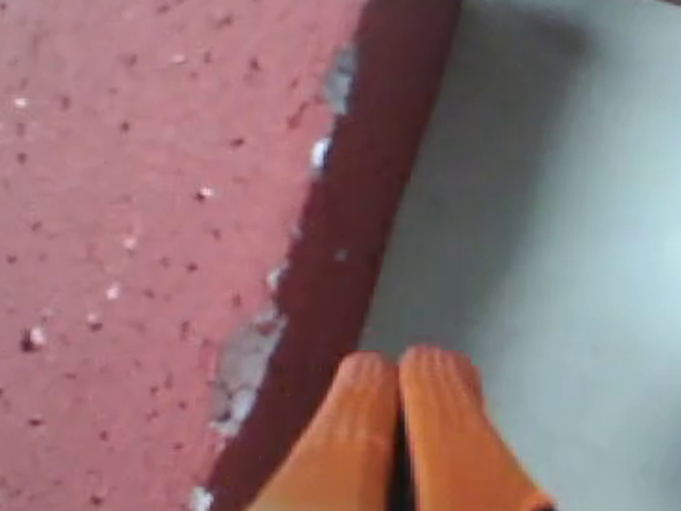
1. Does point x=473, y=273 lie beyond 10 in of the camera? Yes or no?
No.
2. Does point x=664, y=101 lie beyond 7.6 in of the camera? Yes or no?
No.
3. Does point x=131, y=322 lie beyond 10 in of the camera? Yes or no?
No.
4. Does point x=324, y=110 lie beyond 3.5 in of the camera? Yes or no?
Yes.
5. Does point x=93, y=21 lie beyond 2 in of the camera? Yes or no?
Yes.
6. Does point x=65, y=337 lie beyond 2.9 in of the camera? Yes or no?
Yes.
